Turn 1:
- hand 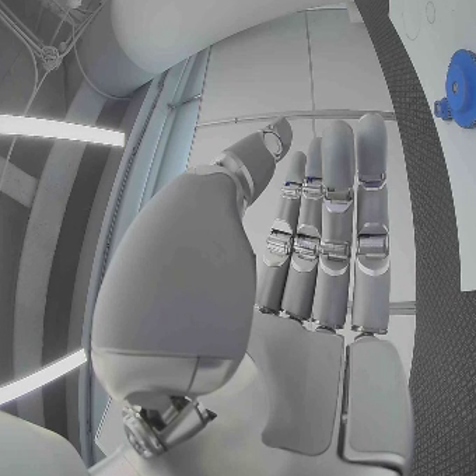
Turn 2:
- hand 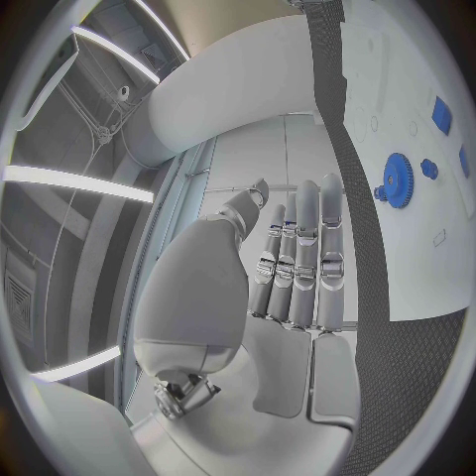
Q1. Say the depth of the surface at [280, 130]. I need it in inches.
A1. I'd say 52.9 inches.

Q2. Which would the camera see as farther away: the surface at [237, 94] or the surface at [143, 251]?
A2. It's the surface at [143, 251].

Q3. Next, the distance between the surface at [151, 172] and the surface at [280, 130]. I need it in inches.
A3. The distance is about 75.8 inches.

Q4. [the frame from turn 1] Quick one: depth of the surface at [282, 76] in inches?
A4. The camera is 42.4 inches from the surface at [282, 76].

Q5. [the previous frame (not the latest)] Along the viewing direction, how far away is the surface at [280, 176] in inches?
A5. 37.0 inches or so.

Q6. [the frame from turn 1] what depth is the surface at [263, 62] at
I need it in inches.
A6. The camera is 45.9 inches from the surface at [263, 62].

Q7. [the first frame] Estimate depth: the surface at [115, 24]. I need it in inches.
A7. Estimated at 35.9 inches.

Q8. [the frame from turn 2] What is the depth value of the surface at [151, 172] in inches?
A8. I'd say 69.0 inches.

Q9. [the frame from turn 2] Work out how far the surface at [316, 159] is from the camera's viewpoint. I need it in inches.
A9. Looks like 42.0 inches.

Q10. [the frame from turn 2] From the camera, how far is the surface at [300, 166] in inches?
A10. About 43.1 inches.

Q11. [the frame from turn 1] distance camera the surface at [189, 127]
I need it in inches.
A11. It's roughly 72.1 inches from the lens.

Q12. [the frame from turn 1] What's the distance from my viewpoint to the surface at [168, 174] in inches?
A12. Depth: 70.2 inches.

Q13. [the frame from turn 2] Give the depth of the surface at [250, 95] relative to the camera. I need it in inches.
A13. I'd estimate 39.4 inches.

